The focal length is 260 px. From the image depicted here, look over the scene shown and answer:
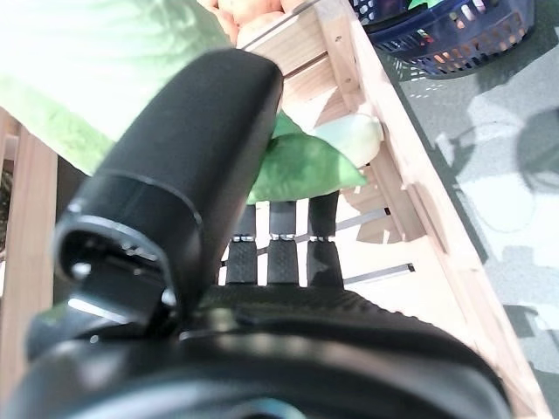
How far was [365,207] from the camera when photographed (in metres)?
0.360

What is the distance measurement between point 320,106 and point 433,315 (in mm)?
325

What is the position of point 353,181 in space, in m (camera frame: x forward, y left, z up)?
(0.106, -0.038, 0.012)

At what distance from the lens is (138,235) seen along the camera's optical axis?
5.0cm

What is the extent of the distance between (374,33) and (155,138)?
0.475 meters

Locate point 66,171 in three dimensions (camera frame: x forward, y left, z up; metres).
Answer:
(0.373, 0.266, 0.054)

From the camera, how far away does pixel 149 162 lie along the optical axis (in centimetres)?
5.8

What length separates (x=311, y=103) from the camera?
432 mm

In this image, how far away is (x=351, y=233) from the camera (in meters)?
0.366

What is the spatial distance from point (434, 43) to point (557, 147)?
0.309 metres

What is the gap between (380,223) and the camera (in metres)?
0.348

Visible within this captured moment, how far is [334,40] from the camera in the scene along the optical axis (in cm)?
31.8

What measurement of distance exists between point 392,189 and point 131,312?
1.115 feet

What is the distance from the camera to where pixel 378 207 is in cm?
35.1

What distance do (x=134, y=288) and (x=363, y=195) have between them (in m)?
0.357

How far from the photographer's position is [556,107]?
47.4 cm

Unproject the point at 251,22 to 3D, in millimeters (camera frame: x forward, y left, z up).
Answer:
(391, 8, 277)

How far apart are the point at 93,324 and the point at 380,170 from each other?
35.7 cm
